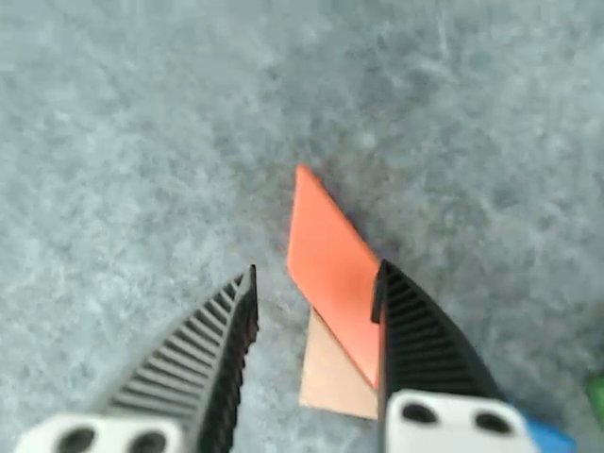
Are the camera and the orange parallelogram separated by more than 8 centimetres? yes
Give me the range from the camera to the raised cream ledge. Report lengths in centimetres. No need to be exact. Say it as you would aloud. no raised cream ledge in view
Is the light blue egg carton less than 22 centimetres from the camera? not in this picture
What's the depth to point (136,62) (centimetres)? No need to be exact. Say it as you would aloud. fifteen centimetres
